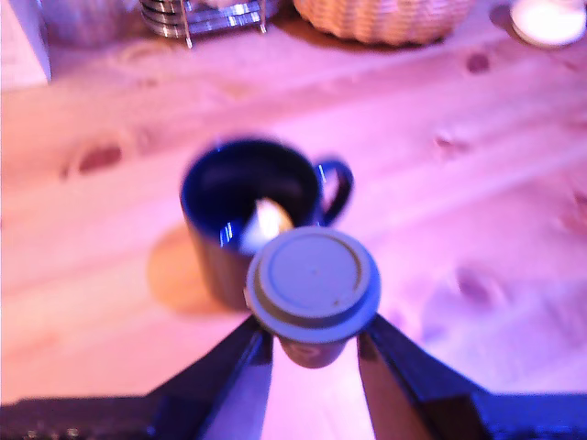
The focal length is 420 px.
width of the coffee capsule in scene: 0.036 m
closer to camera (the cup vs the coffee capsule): The coffee capsule
